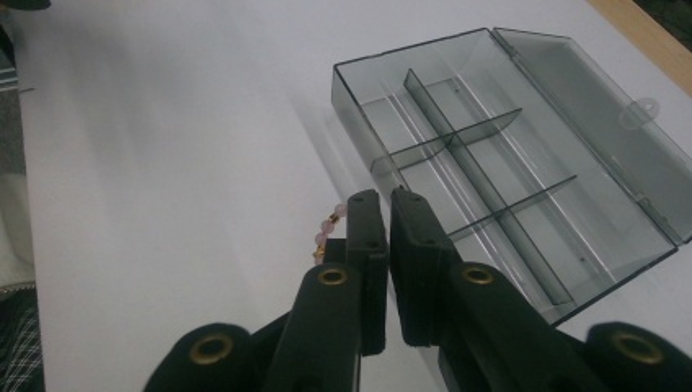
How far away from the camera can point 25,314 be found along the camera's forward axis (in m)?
0.199

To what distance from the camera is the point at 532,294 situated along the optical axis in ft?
0.675

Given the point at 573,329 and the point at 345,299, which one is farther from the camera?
the point at 573,329

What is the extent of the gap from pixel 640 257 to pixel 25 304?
0.357m

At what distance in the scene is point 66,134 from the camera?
220 millimetres

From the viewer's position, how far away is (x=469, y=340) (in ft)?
0.200

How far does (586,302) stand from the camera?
168 millimetres

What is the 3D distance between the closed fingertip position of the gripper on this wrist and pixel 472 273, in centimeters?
4.5

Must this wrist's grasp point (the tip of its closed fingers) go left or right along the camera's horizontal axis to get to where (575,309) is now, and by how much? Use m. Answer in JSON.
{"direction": "right", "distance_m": 0.100}

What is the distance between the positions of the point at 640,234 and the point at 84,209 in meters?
0.320

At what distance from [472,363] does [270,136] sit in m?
0.205

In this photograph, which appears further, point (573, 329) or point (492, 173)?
point (492, 173)

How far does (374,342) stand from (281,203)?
15.2 centimetres

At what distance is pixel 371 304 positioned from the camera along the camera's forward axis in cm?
7.6

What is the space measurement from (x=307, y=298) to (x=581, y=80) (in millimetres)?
338

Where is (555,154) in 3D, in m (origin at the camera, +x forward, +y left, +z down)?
(0.238, -0.142, -0.029)

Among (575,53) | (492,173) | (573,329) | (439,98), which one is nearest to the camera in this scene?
(573,329)

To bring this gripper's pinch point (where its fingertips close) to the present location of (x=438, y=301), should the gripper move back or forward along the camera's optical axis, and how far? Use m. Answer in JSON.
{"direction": "back", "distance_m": 0.036}

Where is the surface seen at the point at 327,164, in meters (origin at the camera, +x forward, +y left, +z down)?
(0.237, 0.012, -0.022)

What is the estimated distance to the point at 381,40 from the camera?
299mm

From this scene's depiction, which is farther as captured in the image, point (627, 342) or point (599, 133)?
point (599, 133)

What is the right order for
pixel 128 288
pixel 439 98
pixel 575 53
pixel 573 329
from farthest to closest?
pixel 575 53 > pixel 439 98 > pixel 573 329 > pixel 128 288

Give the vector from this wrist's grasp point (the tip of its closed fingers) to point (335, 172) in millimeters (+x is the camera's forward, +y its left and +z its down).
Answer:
(122, 15, -25)

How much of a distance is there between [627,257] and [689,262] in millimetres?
65

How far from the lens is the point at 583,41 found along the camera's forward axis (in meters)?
0.335

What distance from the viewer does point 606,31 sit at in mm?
347

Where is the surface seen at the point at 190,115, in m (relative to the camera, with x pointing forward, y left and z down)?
(0.240, 0.105, -0.056)
